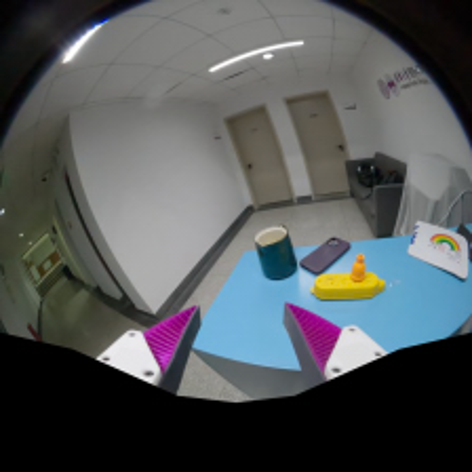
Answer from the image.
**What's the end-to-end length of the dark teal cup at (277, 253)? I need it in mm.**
145 millimeters.

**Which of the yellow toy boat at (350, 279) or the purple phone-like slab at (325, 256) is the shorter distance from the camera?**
The yellow toy boat.

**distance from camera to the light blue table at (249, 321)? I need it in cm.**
38.7 centimeters.

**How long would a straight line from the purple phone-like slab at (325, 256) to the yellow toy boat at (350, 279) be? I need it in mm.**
142 millimeters.

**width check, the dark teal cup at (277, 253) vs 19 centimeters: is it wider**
No.

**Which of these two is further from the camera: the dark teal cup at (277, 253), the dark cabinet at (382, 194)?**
The dark cabinet.

